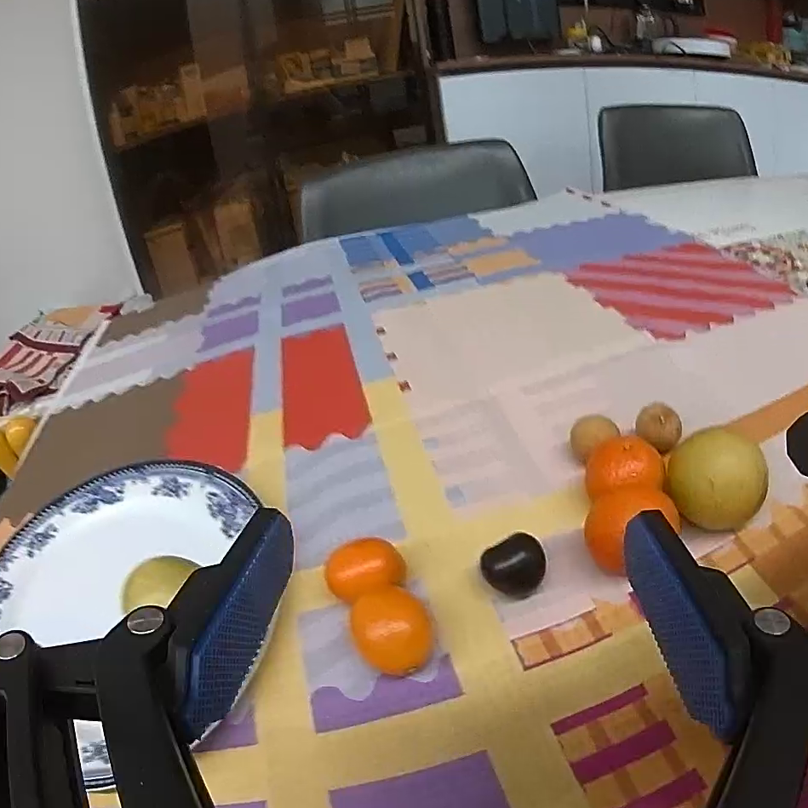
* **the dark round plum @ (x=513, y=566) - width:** 1.0 inches.
